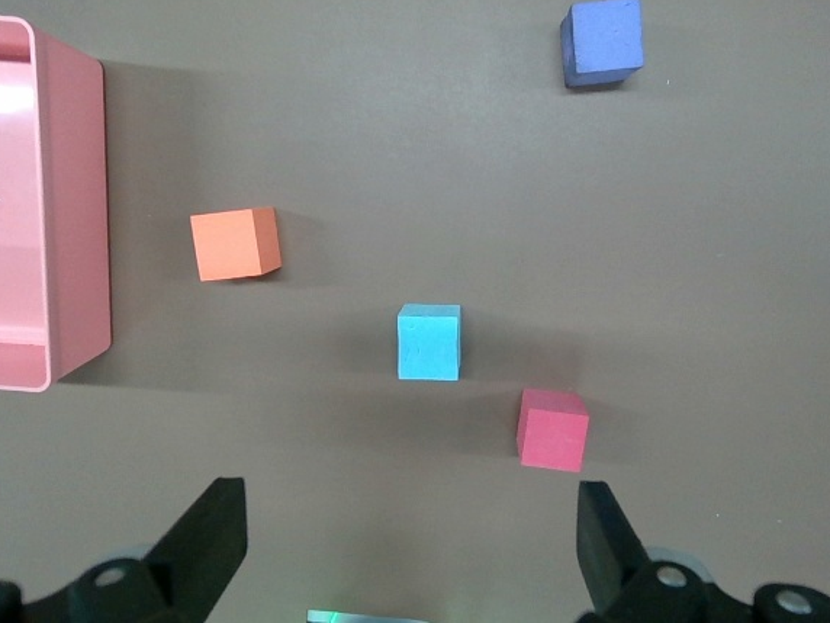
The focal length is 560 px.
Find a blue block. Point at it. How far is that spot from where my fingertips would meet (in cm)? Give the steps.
Where the fingertips would meet: pixel (414, 493), depth ≈ 16.4 cm
Blue block: pixel (601, 31), depth ≈ 48.2 cm
Forward = object depth − fingertip depth = 48.2 − 16.4 = 31.8 cm
Right of the fingertips ≈ 14.1 cm
Down from the fingertips ≈ -27.7 cm
Distance = √(forward² + right² + down²) = √(31.8² + 14.1² + (-27.7)²) = 44.5 cm
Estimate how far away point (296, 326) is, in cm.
59.2
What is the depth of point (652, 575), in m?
0.105
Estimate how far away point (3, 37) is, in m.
0.494
